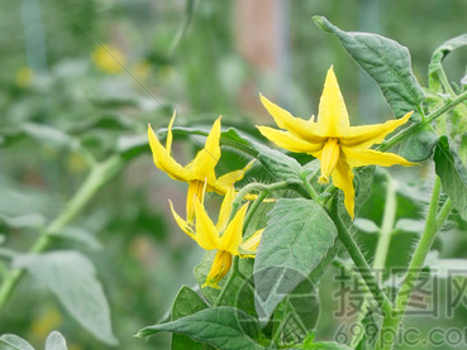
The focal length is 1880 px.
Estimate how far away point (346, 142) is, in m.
0.325
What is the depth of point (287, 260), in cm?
31.1
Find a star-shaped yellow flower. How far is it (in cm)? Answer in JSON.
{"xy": [333, 139], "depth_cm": 32.4}
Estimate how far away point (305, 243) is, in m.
0.313
